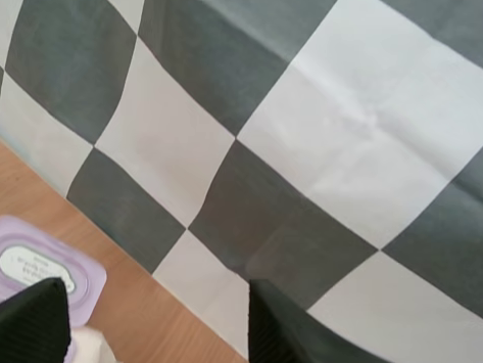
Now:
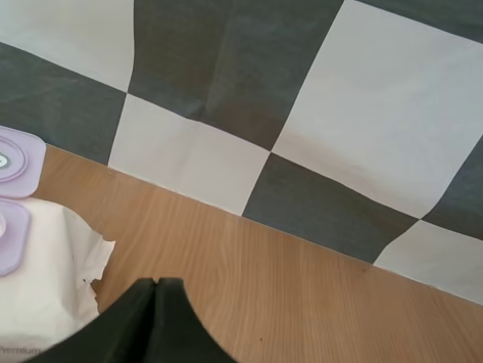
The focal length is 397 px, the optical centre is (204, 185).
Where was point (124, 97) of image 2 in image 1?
[183, 231]
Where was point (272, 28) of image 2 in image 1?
[313, 245]
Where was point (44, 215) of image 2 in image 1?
[86, 349]
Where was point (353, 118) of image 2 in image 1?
[362, 333]
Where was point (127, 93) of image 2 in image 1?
[186, 229]
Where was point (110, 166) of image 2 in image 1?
[154, 276]
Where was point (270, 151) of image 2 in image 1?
hidden
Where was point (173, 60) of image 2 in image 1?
[229, 227]
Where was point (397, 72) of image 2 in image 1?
[409, 317]
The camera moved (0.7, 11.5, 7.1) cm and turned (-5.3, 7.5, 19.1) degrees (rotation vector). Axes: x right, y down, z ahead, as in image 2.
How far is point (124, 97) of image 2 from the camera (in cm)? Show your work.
Match in image 1: (183, 231)
Lens distortion: small
Without the rotation = (183, 231) rotated by (5.3, -7.5, -19.1) degrees = (142, 208)
Disparity in y = 208 − 97 = 111 px
Pixels from centre = 208 − 185 = 23 px
Depth = (focal length × move down − pixels from centre × move ahead) ÷ disparity = (397 × 11.5 − 23 × 7.1) ÷ 111 = (4565.5 − 163.3) ÷ 111 = 4402.2 ÷ 111 = 39.7 cm
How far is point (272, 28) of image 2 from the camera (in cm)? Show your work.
Match in image 1: (313, 245)
Lens distortion: small
Without the rotation = (313, 245) rotated by (5.3, -7.5, -19.1) degrees = (266, 178)
Disparity in y = 178 − 28 = 150 px
Pixels from centre = 178 − 185 = -7 px
Depth = (focal length × move down − pixels from centre × move ahead) ÷ disparity = (397 × 11.5 − (-7) × 7.1) ÷ 150 = (4565.5 − (-49.7)) ÷ 150 = 4615.2 ÷ 150 = 30.8 cm
